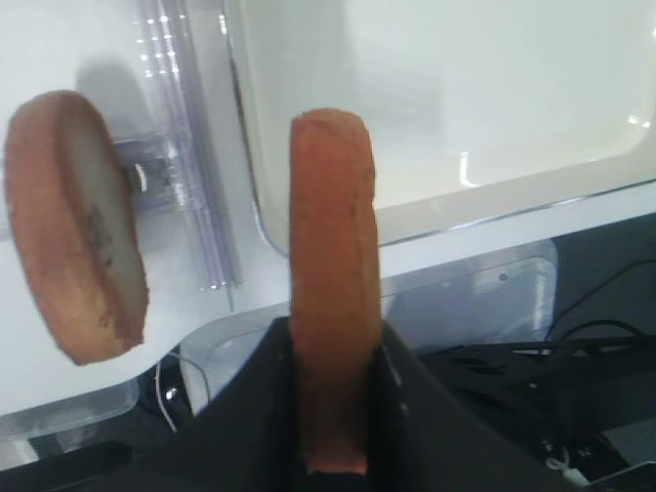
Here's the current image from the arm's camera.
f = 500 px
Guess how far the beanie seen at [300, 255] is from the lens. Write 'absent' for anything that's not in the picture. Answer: absent
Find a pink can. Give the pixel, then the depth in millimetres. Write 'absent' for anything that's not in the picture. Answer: absent
